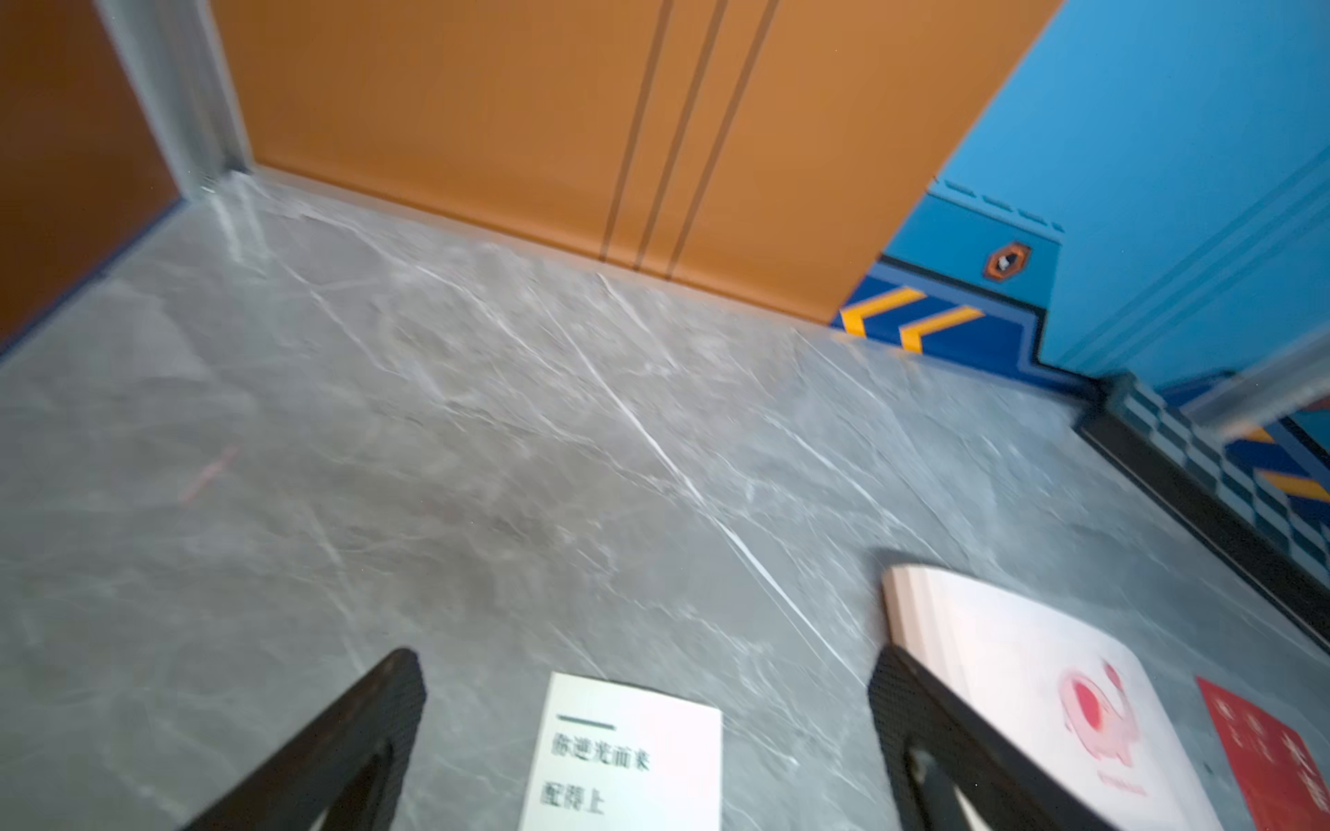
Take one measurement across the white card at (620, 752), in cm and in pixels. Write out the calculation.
True size ≈ 9.2 cm
Endpoints: (535, 751), (720, 755)
Size in pixels = √((720 - 535)² + (755 - 751)²) = 185 px
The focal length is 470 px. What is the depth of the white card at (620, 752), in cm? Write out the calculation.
Depth = focal length × true size / size in pixels = 470 × 9.2 / 185 = 23.4 cm
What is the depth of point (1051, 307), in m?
0.541
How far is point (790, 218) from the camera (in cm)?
45.9
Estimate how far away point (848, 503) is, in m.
0.365
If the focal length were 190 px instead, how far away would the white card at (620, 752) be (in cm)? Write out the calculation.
Depth = focal length × true size / size in pixels = 190 × 9.2 / 185 = 9.4 cm
